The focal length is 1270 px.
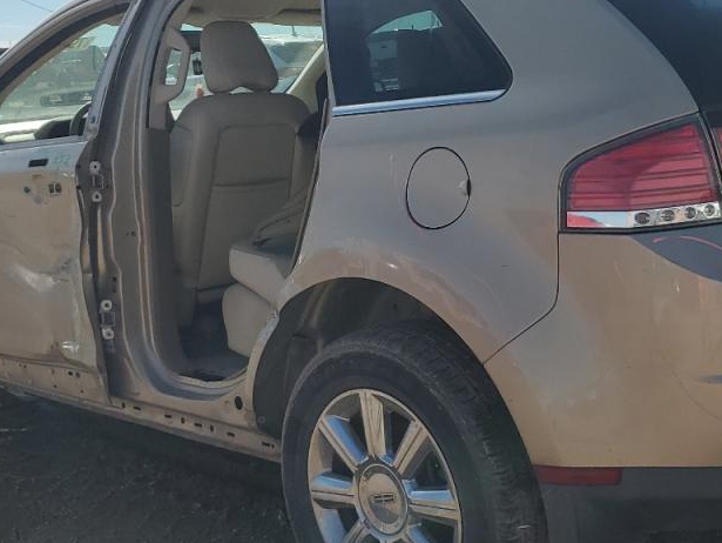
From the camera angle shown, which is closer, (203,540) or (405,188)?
(405,188)

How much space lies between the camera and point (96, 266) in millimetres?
4108

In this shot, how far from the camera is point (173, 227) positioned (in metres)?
4.27

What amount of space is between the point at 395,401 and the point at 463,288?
0.37 m

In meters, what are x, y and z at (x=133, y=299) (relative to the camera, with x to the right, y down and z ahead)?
(-0.73, 0.09, 4.11)

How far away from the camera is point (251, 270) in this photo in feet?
13.3

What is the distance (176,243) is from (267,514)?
98cm

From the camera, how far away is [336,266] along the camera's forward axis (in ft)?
10.5

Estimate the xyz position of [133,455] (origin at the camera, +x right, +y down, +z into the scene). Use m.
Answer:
(-0.90, 0.73, 5.05)

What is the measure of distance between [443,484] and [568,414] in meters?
0.47

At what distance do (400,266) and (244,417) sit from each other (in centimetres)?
90

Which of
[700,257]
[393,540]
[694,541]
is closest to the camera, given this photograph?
[700,257]

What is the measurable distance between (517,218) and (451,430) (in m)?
0.53

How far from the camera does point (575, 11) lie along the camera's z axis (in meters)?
2.86

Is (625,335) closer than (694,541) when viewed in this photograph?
Yes

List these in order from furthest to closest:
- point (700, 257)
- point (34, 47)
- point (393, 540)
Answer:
point (34, 47), point (393, 540), point (700, 257)

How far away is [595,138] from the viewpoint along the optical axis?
2.67 metres

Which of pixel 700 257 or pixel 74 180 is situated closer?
pixel 700 257

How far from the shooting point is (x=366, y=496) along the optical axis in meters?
3.20

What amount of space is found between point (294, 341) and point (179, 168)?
1.02 m

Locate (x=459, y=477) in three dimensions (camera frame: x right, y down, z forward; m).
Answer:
(0.23, 0.48, 2.92)

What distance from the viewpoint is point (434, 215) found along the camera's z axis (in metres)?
2.94

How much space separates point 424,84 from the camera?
10.2 ft
